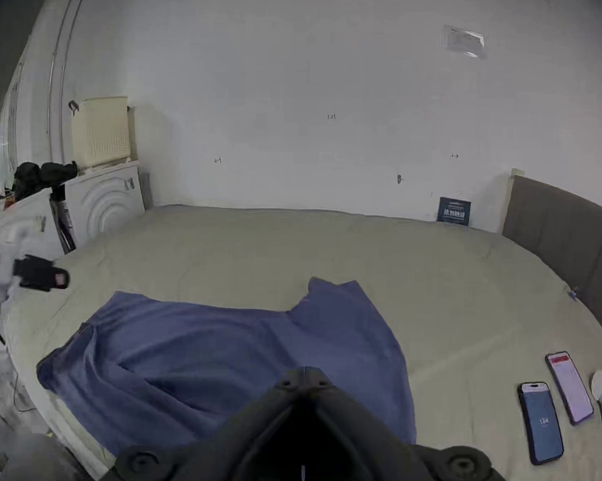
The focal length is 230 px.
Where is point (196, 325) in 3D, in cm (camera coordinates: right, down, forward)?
(-18.4, 14.4, 35.9)

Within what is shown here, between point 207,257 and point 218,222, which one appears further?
point 218,222

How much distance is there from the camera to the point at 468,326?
1.157 ft

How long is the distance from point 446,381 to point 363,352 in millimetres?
141

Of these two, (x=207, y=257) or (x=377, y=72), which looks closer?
(x=207, y=257)

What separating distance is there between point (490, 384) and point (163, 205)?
181.6 centimetres

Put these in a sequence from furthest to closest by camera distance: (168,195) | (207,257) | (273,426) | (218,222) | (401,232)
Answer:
1. (168,195)
2. (218,222)
3. (401,232)
4. (207,257)
5. (273,426)

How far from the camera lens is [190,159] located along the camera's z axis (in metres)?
1.284

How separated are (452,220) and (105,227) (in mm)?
1911

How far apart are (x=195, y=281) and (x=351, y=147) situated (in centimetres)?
90.8

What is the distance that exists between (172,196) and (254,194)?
63.4cm

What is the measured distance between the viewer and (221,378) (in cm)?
25.7

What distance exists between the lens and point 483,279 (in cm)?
49.4

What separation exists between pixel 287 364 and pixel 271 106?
3.816 ft

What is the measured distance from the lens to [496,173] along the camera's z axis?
34.57 inches

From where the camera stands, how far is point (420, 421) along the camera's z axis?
20.9 cm

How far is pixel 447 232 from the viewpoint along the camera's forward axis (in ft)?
2.789

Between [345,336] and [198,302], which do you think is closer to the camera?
[345,336]

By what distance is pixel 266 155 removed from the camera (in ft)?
3.832

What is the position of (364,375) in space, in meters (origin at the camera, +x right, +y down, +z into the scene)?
(0.089, 0.187, 0.278)

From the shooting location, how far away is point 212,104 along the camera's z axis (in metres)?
1.124

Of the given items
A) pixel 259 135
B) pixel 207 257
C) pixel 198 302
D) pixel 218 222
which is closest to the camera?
pixel 198 302

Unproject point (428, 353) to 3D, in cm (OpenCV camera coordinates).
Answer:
(20.9, 18.0, 31.0)
